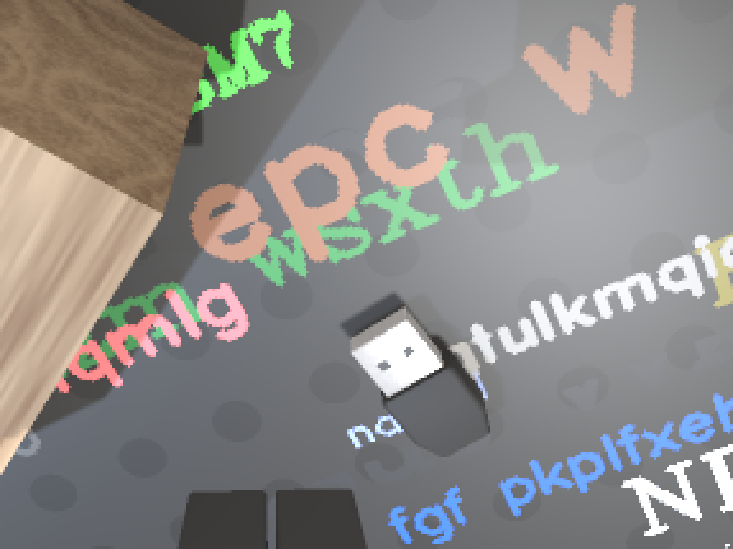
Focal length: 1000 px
The plug at [422, 384] is at a depth of 0.181 metres.
Ranking the point at [172, 542] and the point at [371, 118] by depth, the farther comes out as the point at [172, 542].
The z-distance from the camera to the point at [711, 1] is 0.158 metres.
